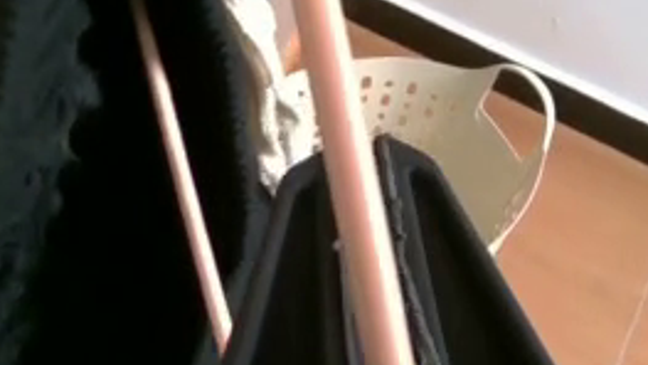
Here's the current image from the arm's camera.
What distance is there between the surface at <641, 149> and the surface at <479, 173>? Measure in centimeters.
48.6cm.
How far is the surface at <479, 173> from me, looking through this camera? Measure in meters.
1.189m.
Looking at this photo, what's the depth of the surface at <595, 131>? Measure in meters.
1.542m.
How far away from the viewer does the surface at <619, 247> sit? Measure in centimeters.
140.4cm.
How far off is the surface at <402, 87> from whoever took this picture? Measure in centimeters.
122.5cm.
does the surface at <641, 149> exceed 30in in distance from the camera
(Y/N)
Y.
